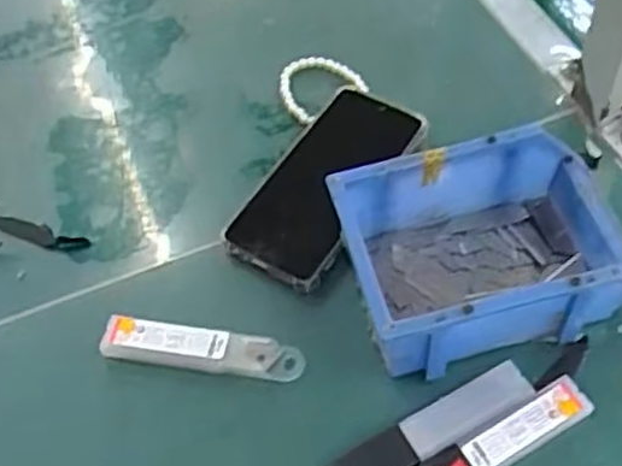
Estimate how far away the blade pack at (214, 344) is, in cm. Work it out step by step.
Edges: (103, 334), (305, 365)
Physical span ≈ 12.8 cm
Span in pixels = √((305 - 103)² + (365 - 334)²) = 204 px
Focal length ≈ 790 px
Depth = focal length · physical span / span in pixels = 790 · 12.8 / 204 = 49.6 cm
